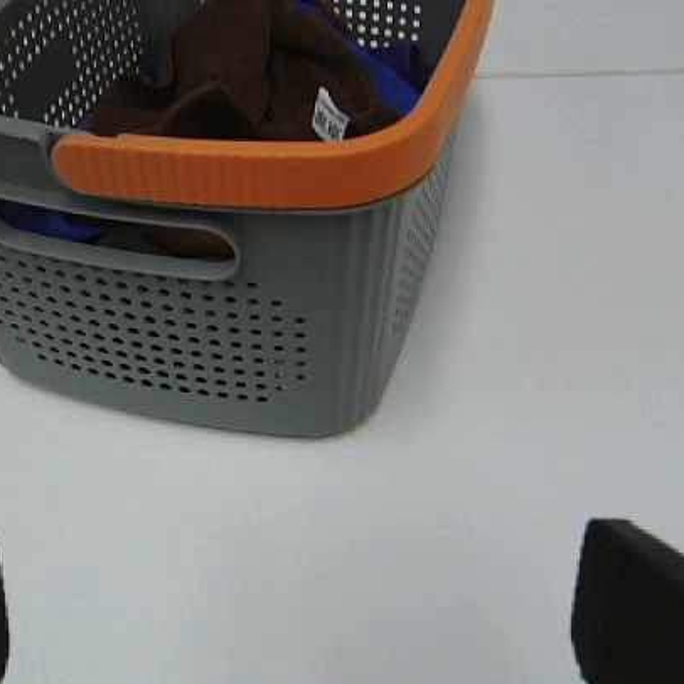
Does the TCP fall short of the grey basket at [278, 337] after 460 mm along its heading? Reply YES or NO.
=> NO
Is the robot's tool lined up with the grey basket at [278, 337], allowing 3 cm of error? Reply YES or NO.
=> NO
